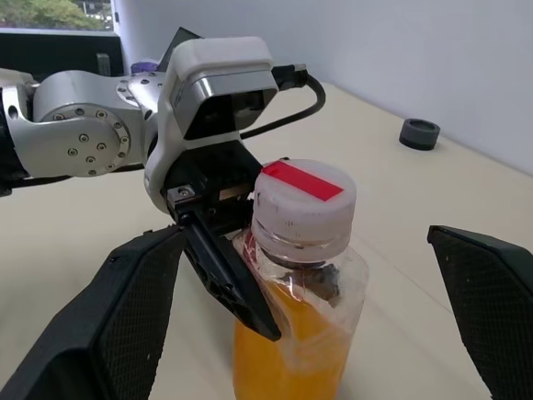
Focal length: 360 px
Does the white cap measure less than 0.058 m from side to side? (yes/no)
yes
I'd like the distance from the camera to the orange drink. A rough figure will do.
The depth is 0.17 m.
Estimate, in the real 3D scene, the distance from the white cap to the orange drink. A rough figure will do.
Roughly 0.08 m in a straight line.
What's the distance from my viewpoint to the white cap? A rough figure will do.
Maybe 0.14 m.
